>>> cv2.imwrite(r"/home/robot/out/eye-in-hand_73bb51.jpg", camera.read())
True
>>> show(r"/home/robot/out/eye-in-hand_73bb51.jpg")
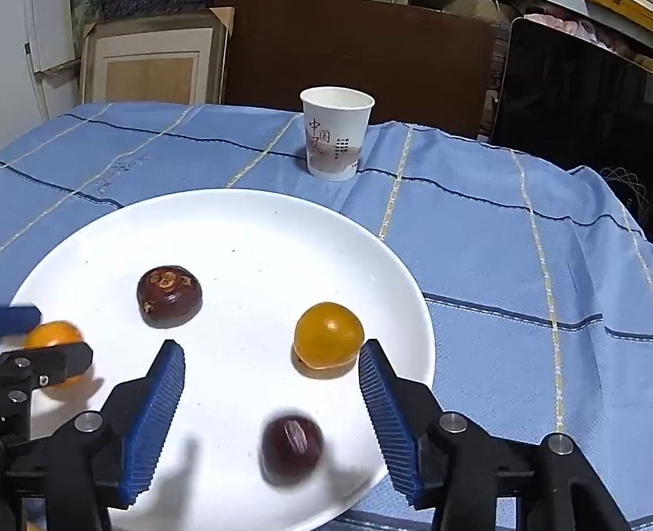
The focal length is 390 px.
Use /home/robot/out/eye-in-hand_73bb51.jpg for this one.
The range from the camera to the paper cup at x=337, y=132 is 35.2 centimetres.
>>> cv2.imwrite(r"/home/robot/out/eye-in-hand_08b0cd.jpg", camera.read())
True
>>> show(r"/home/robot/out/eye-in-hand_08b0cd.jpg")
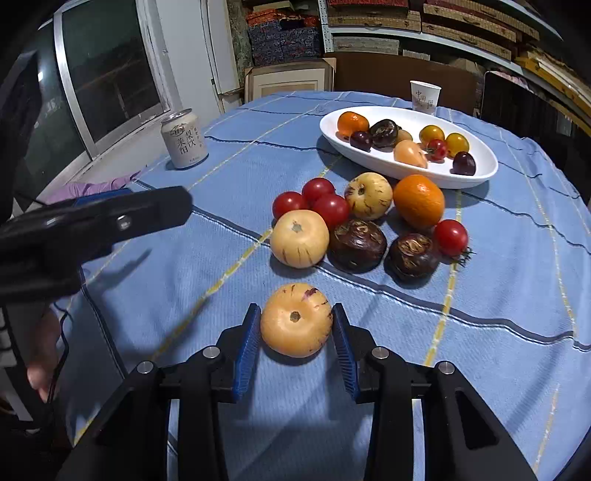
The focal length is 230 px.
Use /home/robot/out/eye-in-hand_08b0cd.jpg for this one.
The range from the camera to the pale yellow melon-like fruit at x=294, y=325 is 11.0 centimetres.
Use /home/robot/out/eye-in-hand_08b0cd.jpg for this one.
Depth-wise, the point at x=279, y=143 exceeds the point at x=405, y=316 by 18.8 centimetres.
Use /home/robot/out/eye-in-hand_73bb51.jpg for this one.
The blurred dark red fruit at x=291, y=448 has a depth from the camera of 15.6 centimetres.
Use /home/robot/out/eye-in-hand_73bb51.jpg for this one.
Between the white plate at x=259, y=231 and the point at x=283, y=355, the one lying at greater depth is the white plate at x=259, y=231.
